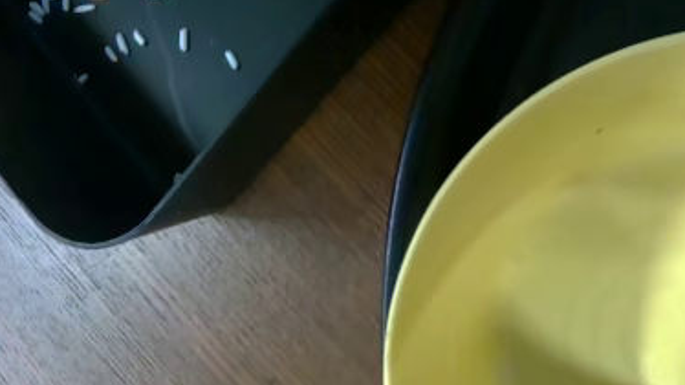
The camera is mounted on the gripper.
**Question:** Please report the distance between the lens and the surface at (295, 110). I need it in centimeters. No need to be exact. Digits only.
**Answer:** 16

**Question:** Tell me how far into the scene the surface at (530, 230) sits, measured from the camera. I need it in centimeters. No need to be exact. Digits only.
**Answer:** 13

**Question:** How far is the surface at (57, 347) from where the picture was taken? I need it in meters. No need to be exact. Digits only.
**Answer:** 0.21

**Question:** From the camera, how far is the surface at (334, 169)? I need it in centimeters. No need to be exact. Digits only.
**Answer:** 17

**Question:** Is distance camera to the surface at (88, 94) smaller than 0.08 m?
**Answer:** No

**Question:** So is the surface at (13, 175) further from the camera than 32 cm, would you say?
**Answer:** No

